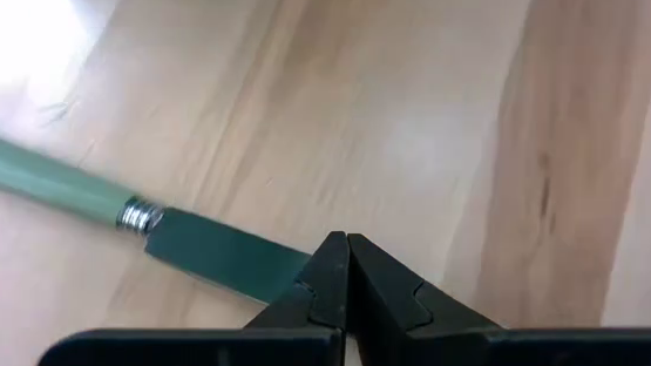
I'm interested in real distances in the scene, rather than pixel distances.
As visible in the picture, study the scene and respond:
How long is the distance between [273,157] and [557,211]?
3.22 inches

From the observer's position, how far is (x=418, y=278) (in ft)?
0.251

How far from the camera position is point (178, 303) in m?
0.110

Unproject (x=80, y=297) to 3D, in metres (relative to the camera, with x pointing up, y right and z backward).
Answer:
(-0.035, -0.074, -0.112)

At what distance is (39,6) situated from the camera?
12.9 cm

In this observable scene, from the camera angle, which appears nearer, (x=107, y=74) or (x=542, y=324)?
(x=542, y=324)

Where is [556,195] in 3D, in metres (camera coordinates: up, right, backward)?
(-0.003, 0.064, -0.107)

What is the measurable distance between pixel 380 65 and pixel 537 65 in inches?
1.86

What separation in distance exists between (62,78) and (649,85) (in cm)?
18.4

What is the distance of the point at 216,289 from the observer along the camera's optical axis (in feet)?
0.364

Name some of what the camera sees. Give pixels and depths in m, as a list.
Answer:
- knife (189, 243): 0.109 m
- pale green handle (19, 174): 0.113 m

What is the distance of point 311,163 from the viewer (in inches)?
4.50

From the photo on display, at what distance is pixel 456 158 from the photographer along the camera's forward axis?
112 mm

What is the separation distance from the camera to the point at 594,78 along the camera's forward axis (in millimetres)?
115

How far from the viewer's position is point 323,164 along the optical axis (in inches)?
4.49
